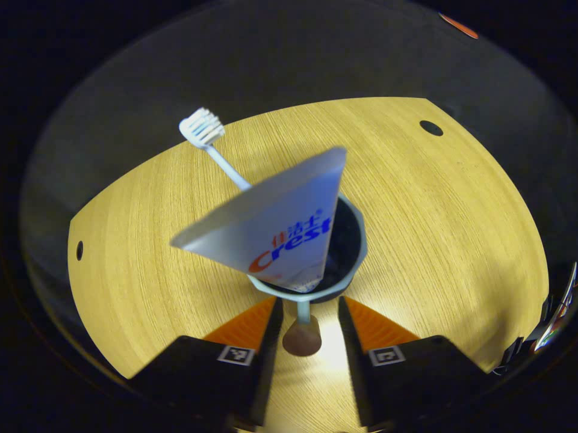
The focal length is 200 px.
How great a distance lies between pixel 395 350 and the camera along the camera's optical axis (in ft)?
0.17

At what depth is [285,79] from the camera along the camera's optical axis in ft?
0.90

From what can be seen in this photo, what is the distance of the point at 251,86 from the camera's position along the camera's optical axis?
0.28m

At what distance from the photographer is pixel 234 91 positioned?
0.28 meters

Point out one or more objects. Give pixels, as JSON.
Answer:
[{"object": "toothbrush", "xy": [203, 129]}, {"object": "wooden desktop", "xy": [451, 228]}, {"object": "pale blue cup", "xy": [356, 240]}, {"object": "brown knob", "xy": [301, 339]}, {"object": "white toothpaste tube", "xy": [276, 231]}]

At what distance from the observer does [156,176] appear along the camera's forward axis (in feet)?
1.27

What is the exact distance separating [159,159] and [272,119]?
30.9cm

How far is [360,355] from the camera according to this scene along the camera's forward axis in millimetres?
60

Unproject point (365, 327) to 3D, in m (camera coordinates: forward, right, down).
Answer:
(0.085, 0.042, 0.071)

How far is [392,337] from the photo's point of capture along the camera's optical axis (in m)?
0.07

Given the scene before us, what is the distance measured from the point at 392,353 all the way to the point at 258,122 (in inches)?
18.46

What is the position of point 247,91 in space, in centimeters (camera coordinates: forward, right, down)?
(28.7, -8.5, -27.0)

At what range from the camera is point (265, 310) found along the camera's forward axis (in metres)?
0.11
